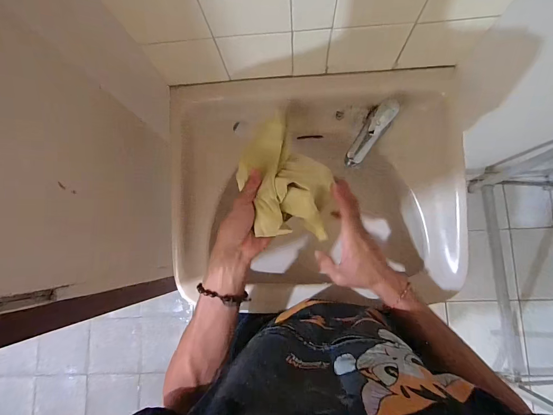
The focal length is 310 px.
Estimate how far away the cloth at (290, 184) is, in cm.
44.0
